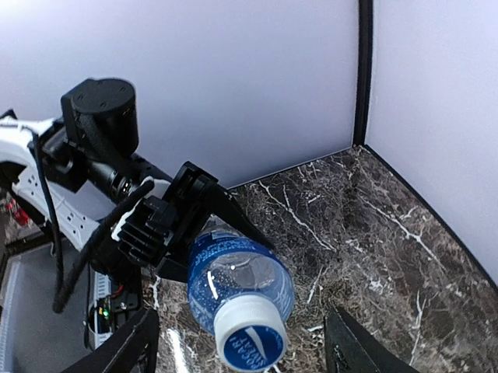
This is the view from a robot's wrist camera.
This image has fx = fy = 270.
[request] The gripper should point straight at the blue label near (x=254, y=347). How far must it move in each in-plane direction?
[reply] Right: 0 centimeters and down: 1 centimeter
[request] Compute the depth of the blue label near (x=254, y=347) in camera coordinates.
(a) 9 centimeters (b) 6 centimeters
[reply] a
